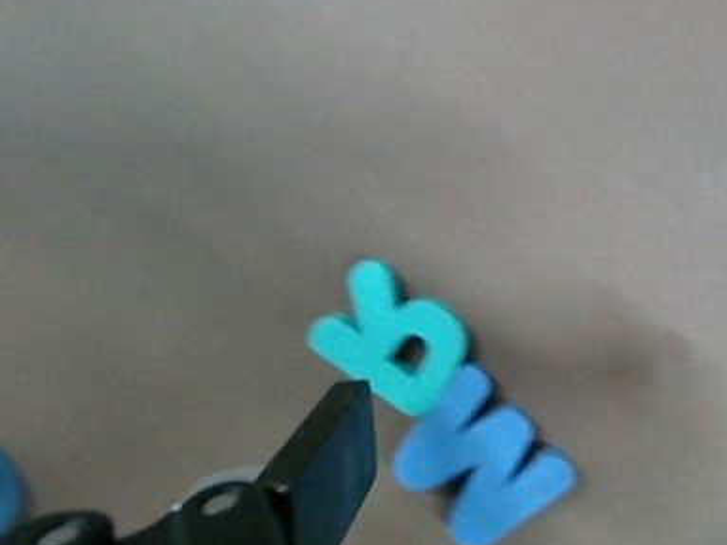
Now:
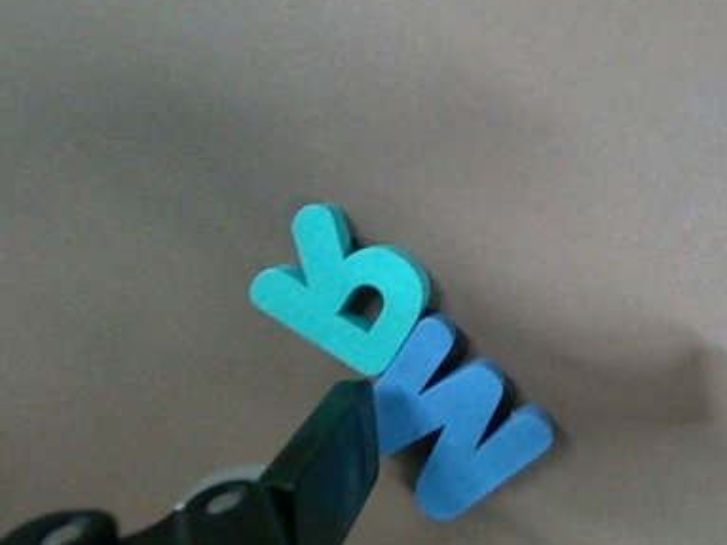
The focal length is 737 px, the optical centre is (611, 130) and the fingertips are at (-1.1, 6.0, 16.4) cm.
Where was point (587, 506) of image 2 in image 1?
[605, 540]
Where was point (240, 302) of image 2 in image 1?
[296, 346]
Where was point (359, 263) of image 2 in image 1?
[408, 315]
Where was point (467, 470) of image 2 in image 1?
[497, 505]
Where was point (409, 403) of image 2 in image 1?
[446, 442]
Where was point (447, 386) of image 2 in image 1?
[480, 428]
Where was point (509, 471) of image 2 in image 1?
[535, 506]
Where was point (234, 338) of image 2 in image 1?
[290, 379]
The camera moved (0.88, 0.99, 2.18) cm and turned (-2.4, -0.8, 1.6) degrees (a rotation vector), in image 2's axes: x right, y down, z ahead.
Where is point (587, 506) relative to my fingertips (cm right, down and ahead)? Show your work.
In image 1: (605, 540)
Lens distortion: small
Without the rotation = (605, 540) rotated by (2.4, 0.8, -1.6) degrees = (626, 500)
Shift in x = 626 - 587 = 39 px
Pixels from centre = 626 - 611 = 15 px
Depth = (focal length · move right - pixels from centre · move ahead) / shift = (737 · 0.88 - 15 · 2.18) / 39 = (648.56 - 32.7) / 39 = 615.86 / 39 = 15.8 cm
Right of the camera = (x - centre x) · depth / focal length = (587 - 611) · 15.8 / 737 = -0.5 cm
Down from the camera = (y - centre y) · depth / focal length = (506 - 130) · 15.8 / 737 = 8.1 cm
From the fingertips = (right, down, depth) - fingertips = (-0.5, 8.1, 15.8) - (-1.1, 6.0, 16.4) = (0.6, 2.1, -0.6) cm
Between the fingers? no
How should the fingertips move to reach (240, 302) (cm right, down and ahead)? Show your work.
In image 1: (296, 346)
Lens distortion: small
Without the rotation = (296, 346) rotated by (2.4, 0.8, -1.6) degrees = (317, 320)
Shift in x = 317 - 240 = 77 px
Pixels from centre = 317 - 611 = -294 px
Depth = (focal length · move right - pixels from centre · move ahead) / shift = (737 · 0.88 - (-294) · 2.18) / 77 = (648.56 - (-640.92)) / 77 = 1289.48 / 77 = 16.7 cm
Right of the camera ≈ -8.5 cm
Down from the camera ≈ 4.0 cm
From the fingertips = (right, down, depth) - fingertips = (-8.5, 4.0, 16.7) - (-1.1, 6.0, 16.4) = (-7.4, -2.0, 0.3) cm
Between the fingers? no
